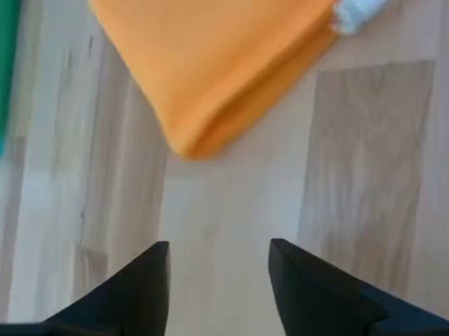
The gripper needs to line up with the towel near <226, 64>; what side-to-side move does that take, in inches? Right 0.4 in.
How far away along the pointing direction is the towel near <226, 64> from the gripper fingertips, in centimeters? 9.8 cm.
